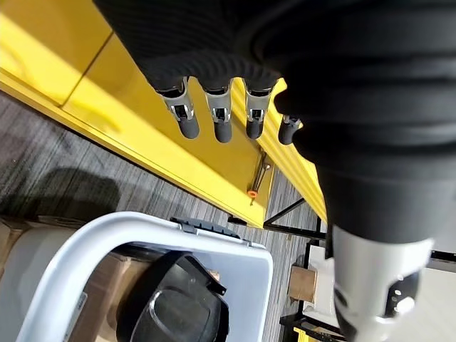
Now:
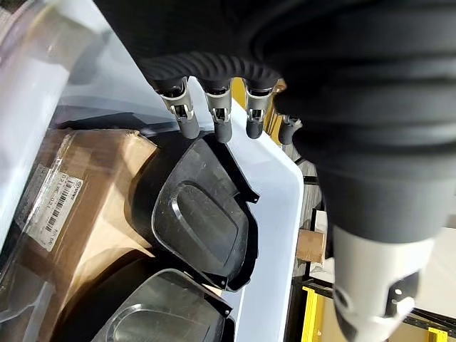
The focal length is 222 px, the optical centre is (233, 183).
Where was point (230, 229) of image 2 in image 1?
[202, 314]
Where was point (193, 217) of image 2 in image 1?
[167, 315]
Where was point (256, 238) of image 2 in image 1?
[226, 314]
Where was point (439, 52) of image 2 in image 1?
on the gripper
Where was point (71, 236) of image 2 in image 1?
out of view
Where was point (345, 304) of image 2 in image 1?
on the gripper
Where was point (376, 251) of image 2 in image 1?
on the gripper
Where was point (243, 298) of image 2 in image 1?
out of view
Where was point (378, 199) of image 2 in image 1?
on the gripper
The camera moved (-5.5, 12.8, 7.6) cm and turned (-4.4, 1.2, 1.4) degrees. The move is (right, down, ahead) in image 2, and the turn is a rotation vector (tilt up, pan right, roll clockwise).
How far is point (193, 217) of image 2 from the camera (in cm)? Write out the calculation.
In image 1: (167, 315)
Lens distortion: small
Corrected for the turn = (167, 315) rotated by (4.4, -1.2, -1.4) degrees = (168, 295)
Parallax in y = 295 - 217 = 78 px
Pixels from centre = 295 - 183 = 112 px
Depth = (focal length × move down - pixels from centre × move ahead) / parallax = (222 × 12.8 - 112 × 7.6) / 78 = (2841.6 - 851.2) / 78 = 1990.4 / 78 = 25.5 cm
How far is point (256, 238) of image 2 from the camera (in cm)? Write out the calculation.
In image 1: (226, 314)
Lens distortion: small
Corrected for the turn = (226, 314) rotated by (4.4, -1.2, -1.4) degrees = (225, 292)
Parallax in y = 292 - 238 = 54 px
Pixels from centre = 292 - 183 = 109 px
Depth = (focal length × move down - pixels from centre × move ahead) / parallax = (222 × 12.8 - 109 × 7.6) / 54 = (2841.6 - 828.4) / 54 = 2013.2 / 54 = 37.3 cm
